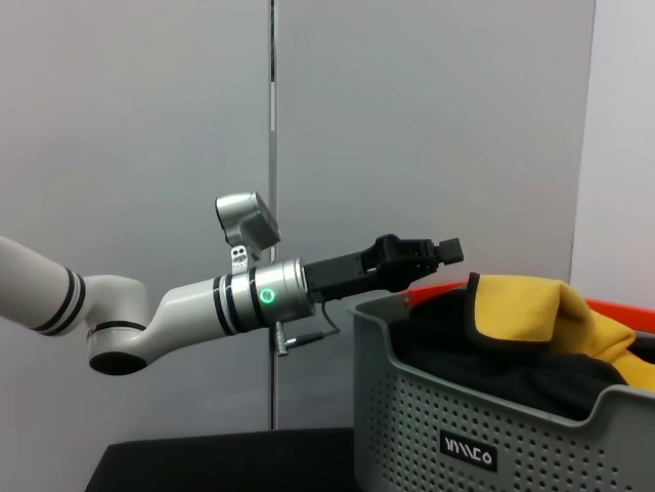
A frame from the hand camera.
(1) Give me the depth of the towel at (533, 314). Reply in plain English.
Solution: The z-distance from the camera to the towel at (533, 314) is 20.3 inches.
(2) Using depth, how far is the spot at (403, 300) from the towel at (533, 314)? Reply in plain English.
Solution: The real-world distance between the spot at (403, 300) and the towel at (533, 314) is approximately 7.9 inches.
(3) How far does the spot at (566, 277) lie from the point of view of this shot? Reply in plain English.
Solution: The spot at (566, 277) lies at roughly 34.1 inches from the camera.
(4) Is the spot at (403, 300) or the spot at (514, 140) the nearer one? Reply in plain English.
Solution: Of the two, the spot at (403, 300) and the spot at (514, 140), the one nearest the camera is the spot at (403, 300).
